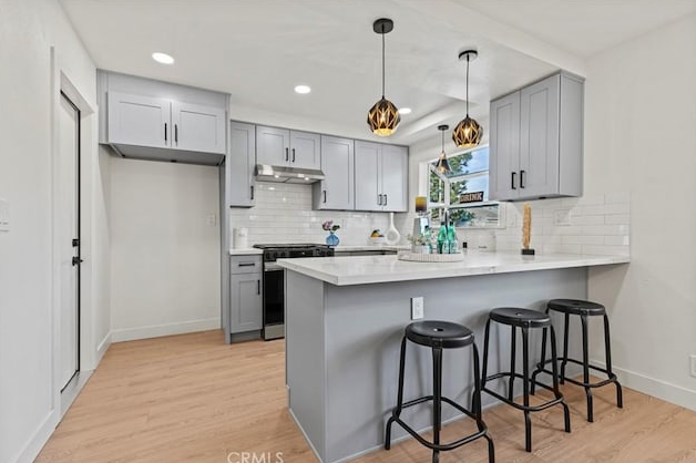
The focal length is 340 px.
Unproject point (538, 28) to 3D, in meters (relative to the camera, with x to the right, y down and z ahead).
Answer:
(1.33, -1.42, 2.41)

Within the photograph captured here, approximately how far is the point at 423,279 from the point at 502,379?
3.31 feet

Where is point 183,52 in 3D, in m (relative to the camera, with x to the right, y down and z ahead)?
(-1.27, -1.38, 2.66)

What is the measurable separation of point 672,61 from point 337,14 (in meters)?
2.28

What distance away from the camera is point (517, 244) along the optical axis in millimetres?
3443

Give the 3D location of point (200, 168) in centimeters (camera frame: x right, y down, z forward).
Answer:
(-168, -71, 390)

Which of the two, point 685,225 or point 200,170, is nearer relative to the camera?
point 685,225

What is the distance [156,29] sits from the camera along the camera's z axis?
2.35 meters

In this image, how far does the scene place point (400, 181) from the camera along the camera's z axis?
5076 millimetres

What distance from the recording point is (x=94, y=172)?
2.80 meters

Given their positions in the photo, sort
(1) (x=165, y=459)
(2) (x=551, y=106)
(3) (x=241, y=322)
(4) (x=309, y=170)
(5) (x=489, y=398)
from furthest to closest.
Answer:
(4) (x=309, y=170)
(3) (x=241, y=322)
(2) (x=551, y=106)
(5) (x=489, y=398)
(1) (x=165, y=459)

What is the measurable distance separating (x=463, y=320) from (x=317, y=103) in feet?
9.20

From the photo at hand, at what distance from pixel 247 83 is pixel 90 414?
9.34 feet

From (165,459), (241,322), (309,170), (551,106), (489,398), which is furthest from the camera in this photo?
(309,170)

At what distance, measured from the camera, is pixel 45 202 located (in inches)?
71.6

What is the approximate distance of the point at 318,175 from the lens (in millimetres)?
4247

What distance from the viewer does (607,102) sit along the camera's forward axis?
8.83 feet

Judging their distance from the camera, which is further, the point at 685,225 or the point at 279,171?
the point at 279,171

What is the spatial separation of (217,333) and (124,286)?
1070mm

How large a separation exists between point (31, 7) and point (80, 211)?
1500 millimetres

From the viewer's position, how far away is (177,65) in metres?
2.87

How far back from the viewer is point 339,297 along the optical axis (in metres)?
1.68

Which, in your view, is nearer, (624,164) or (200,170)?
(624,164)
